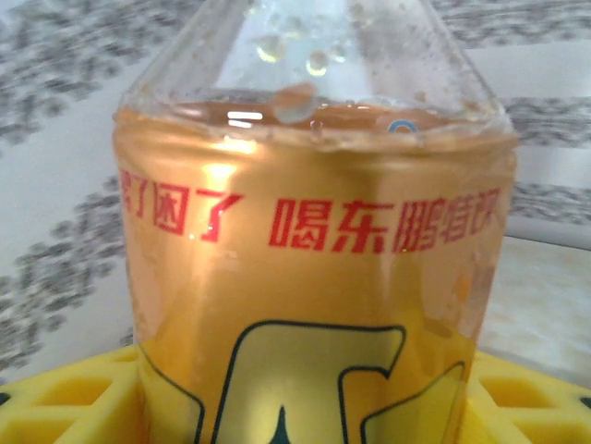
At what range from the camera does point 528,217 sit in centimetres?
55.5

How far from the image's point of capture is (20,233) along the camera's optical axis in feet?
0.914

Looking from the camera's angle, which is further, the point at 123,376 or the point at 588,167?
the point at 588,167

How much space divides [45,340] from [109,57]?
0.816 ft

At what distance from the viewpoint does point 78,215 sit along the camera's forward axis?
0.312 meters

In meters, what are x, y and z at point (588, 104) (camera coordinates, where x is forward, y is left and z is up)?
(0.410, -0.341, 0.138)

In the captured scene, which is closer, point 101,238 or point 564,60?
point 101,238

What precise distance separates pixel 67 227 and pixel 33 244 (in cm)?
2.9

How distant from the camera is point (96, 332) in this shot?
0.346 m

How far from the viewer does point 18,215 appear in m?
0.275

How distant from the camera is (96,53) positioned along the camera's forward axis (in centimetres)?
30.0

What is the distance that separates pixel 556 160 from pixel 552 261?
0.157m

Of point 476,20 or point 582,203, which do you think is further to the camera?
point 582,203

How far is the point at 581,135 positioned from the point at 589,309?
227 millimetres

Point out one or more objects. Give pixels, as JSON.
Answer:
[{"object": "yellow-label bottle", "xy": [314, 305]}]

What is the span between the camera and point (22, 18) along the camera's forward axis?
0.838ft

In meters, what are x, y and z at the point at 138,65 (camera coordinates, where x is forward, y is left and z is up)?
(0.331, 0.139, 0.147)

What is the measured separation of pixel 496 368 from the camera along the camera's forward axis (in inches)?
2.88
